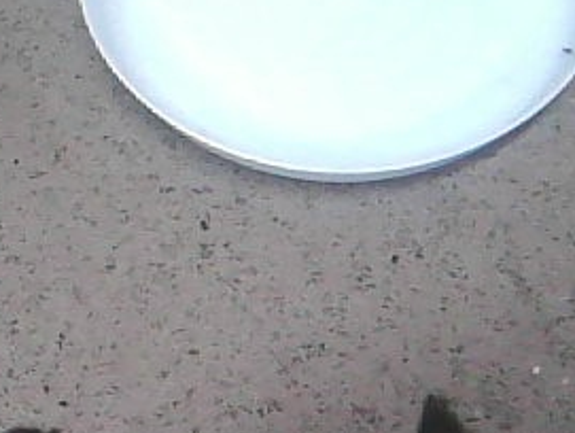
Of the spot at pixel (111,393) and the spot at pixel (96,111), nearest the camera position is the spot at pixel (111,393).
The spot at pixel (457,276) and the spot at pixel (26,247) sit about five inches from each other.
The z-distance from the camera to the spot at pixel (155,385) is twelve inches.
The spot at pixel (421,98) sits fourteen inches from the camera.
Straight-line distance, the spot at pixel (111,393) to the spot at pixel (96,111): four inches.
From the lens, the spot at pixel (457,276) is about thirteen inches away.
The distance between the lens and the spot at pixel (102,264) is thirteen inches.
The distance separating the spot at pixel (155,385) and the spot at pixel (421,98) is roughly five inches.
